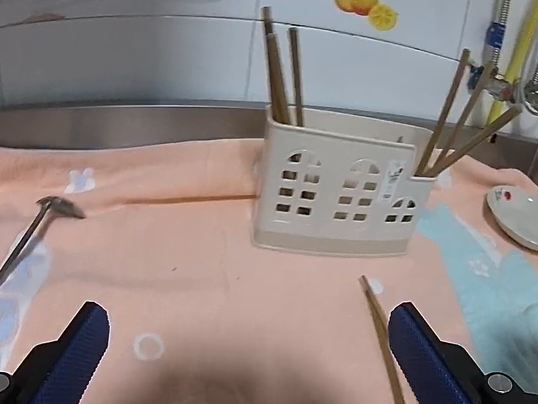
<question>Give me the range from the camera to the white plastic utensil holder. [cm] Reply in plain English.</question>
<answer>It's 35.2 centimetres away.</answer>
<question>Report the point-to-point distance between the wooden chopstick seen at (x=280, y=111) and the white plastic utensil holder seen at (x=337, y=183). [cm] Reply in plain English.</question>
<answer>9.3 centimetres</answer>
